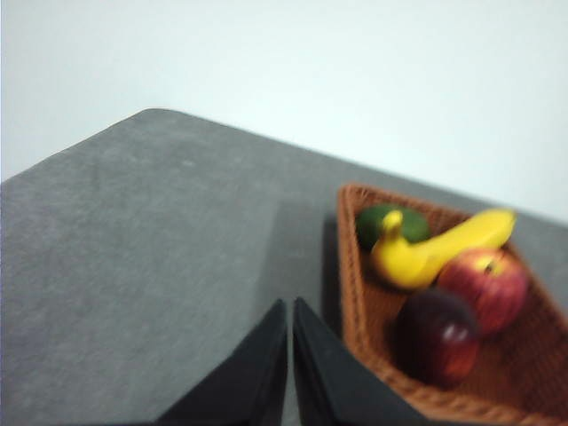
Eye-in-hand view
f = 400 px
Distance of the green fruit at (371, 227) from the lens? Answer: The green fruit at (371, 227) is at a depth of 418 millimeters.
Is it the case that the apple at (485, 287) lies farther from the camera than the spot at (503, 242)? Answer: No
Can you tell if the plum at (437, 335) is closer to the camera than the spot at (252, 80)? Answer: Yes
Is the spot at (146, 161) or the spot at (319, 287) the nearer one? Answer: Comparing how far the spot at (146, 161) and the spot at (319, 287) are from the camera, the nearer is the spot at (319, 287).
